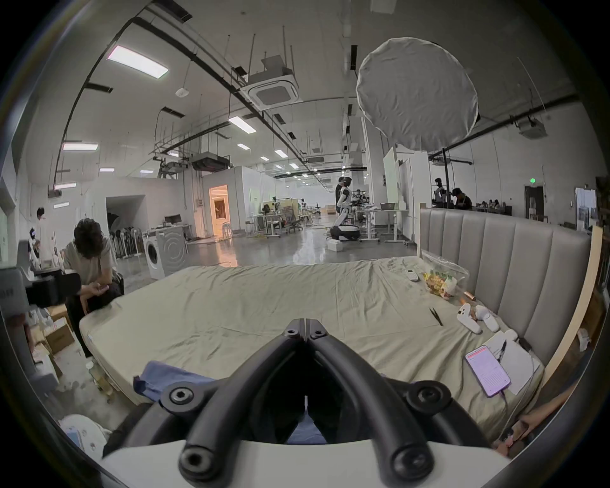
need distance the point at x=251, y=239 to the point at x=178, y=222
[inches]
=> I get 147.7 inches.
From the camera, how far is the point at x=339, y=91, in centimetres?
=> Estimated at 477.8 centimetres.
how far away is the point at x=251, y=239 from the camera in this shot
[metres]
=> 5.911 metres.
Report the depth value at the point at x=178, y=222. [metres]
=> The depth is 6.502 metres.
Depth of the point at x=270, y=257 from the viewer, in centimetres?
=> The depth is 357.0 centimetres.
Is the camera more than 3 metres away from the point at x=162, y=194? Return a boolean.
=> True
